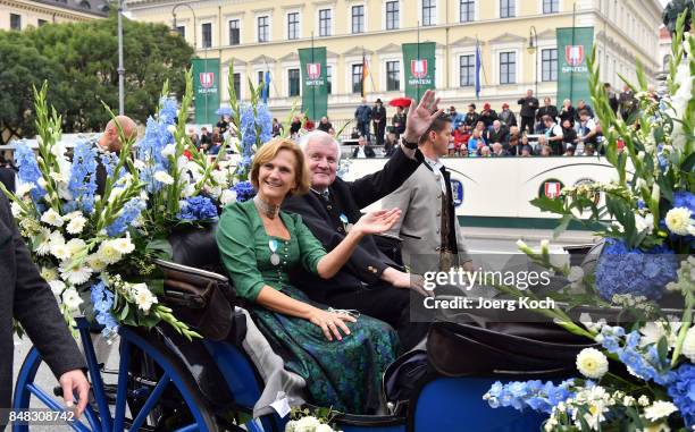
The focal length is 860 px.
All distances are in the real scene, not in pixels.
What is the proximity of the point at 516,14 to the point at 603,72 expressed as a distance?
7300 mm

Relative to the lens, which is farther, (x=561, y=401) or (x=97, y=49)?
(x=97, y=49)

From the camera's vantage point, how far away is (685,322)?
2.40 metres

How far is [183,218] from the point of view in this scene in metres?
4.16

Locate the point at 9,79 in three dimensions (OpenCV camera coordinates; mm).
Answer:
(-19961, -8051, 51094)

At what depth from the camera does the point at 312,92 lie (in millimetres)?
37312

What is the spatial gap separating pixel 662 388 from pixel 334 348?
149 centimetres

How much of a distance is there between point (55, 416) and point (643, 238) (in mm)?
2281

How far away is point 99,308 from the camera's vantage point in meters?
3.66

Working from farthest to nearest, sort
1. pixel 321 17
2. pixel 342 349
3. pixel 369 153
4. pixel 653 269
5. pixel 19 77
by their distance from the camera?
pixel 321 17, pixel 19 77, pixel 369 153, pixel 342 349, pixel 653 269

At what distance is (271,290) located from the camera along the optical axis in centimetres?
374

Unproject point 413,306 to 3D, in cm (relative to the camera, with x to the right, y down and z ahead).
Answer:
(23, 32, 304)

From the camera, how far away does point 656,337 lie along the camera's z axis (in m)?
2.45

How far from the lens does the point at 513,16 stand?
60781mm

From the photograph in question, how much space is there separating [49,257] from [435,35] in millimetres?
62086

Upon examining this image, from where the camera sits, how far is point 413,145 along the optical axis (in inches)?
200

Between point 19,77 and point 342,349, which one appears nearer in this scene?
point 342,349

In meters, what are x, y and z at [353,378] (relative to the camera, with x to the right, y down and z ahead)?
(0.03, 0.67, 3.57)

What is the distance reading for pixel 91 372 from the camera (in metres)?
3.96

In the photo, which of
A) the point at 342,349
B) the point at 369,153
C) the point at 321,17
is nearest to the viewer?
the point at 342,349

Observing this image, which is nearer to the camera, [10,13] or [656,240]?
[656,240]

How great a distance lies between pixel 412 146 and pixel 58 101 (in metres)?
50.6

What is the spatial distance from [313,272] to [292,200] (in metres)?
0.52
